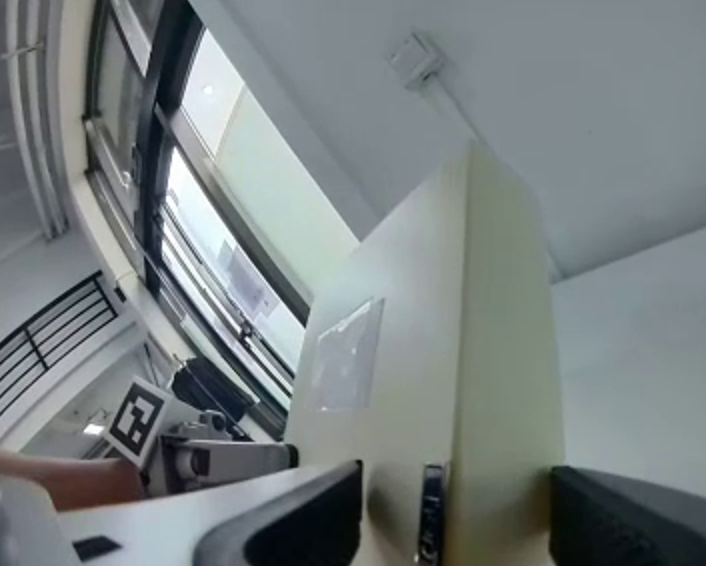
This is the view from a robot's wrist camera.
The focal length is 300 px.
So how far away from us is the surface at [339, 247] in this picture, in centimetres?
133.1
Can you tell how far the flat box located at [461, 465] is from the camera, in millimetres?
65
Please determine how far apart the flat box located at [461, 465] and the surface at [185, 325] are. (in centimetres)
402.1
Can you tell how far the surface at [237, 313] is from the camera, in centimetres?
228.6
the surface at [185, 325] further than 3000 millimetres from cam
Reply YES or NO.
YES
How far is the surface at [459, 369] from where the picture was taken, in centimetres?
7.7
